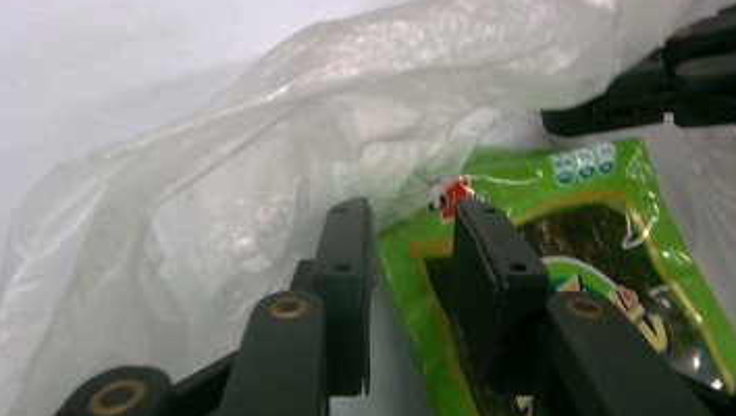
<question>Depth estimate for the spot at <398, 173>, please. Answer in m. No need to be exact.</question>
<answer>approx. 0.11 metres</answer>
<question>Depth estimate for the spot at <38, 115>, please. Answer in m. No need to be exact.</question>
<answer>approx. 0.13 metres</answer>
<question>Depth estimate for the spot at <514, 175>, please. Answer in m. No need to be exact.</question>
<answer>approx. 0.13 metres</answer>
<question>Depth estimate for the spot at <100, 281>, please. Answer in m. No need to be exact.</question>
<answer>approx. 0.09 metres</answer>
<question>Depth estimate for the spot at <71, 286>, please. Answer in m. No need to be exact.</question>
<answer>approx. 0.09 metres</answer>
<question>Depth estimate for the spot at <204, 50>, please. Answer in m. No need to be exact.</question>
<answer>approx. 0.15 metres</answer>
